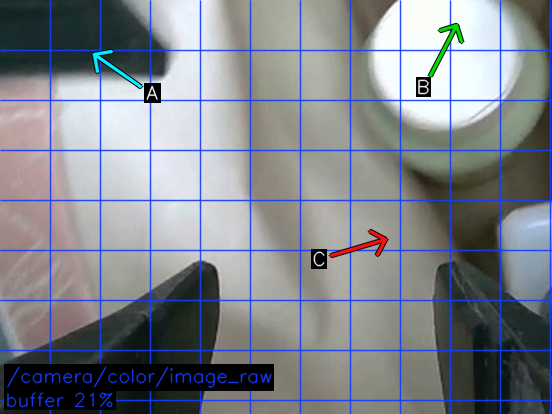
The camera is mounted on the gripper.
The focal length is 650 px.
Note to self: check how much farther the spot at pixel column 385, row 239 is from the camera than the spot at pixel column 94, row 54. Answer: By about 3.1 in.
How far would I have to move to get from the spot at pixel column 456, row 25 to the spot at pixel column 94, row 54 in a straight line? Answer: Straight line: 4.6 in.
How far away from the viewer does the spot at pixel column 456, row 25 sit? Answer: The depth is 7.7 in.
